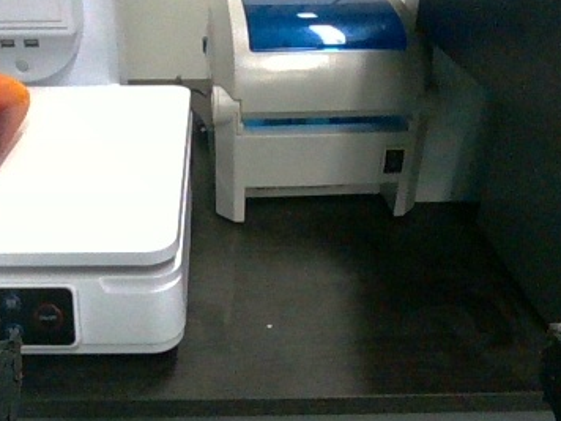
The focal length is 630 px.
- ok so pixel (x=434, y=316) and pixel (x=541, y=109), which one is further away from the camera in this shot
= pixel (x=434, y=316)
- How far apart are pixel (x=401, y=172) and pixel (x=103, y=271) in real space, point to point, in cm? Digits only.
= 28.4
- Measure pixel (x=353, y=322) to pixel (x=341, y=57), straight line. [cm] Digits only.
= 20.2
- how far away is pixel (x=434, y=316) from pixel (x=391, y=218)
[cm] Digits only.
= 13.3
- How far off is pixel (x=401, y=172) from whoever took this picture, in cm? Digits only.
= 54.3
